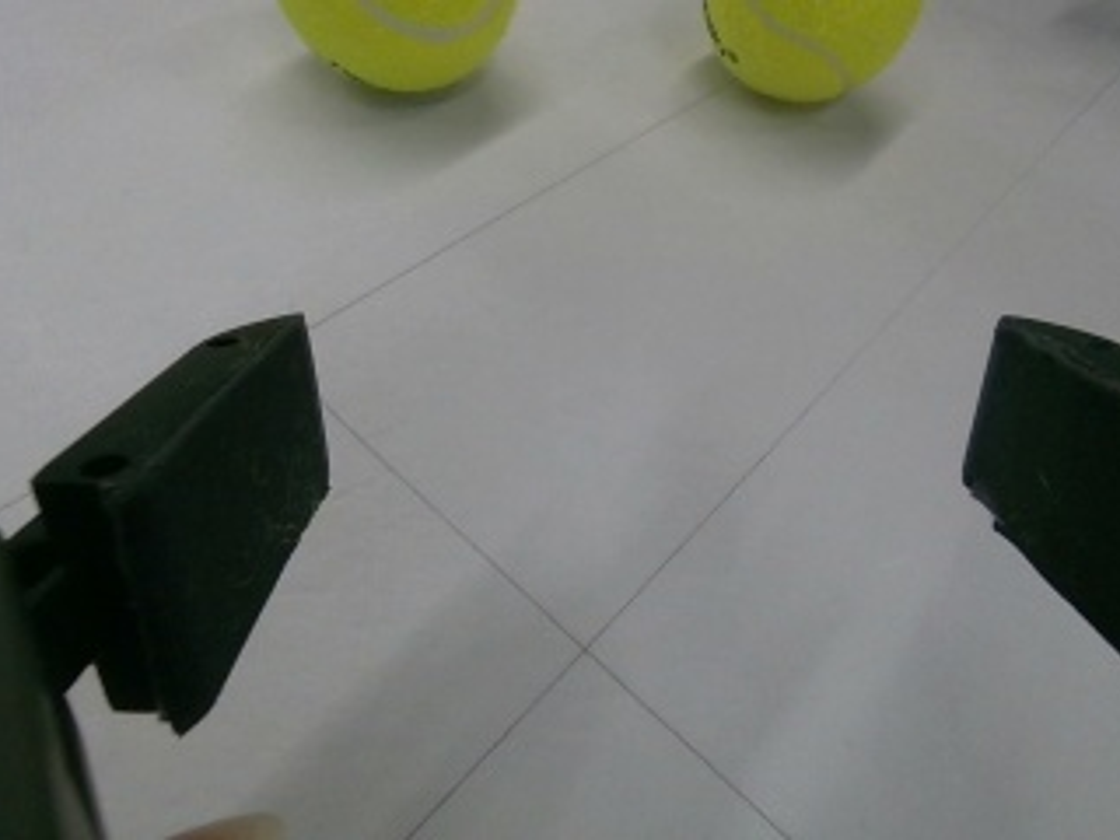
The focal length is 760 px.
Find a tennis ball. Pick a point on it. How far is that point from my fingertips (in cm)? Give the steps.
Where the fingertips would meet: pixel (631, 387), depth ≈ 10.8 cm
Tennis ball: pixel (411, 43), depth ≈ 19.4 cm
Forward = object depth − fingertip depth = 19.4 − 10.8 = 8.6 cm
Right of the fingertips ≈ -5.3 cm
Down from the fingertips ≈ -9.2 cm
Straight-line distance = √(forward² + right² + down²) = √(8.6² + (-5.3)² + (-9.2)²) = 13.7 cm
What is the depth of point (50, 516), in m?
0.06
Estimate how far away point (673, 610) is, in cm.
13.9
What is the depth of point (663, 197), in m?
0.21
